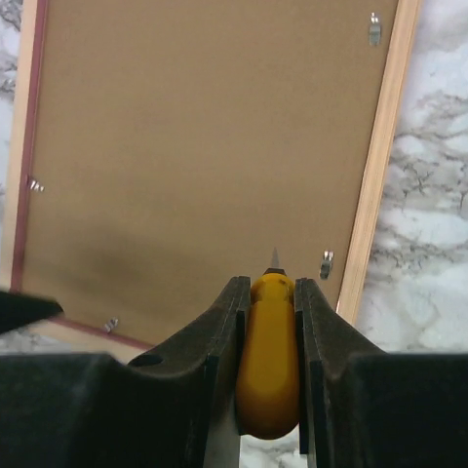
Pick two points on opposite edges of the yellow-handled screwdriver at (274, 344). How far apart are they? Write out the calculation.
True size ≈ 1.1 cm
Edges: (245, 344), (295, 344)
Size in the image = 295 − 245 = 50 px
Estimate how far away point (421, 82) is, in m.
0.284
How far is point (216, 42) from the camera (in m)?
0.306
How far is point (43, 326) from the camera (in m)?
0.354
